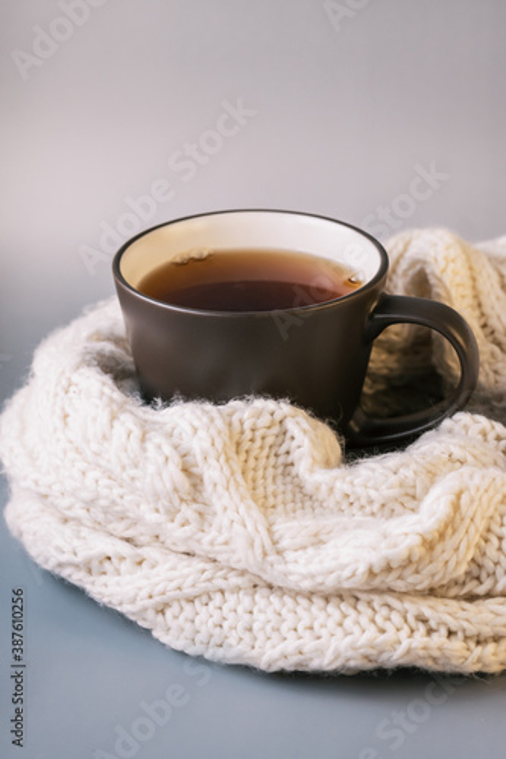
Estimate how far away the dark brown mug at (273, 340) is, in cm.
58.9
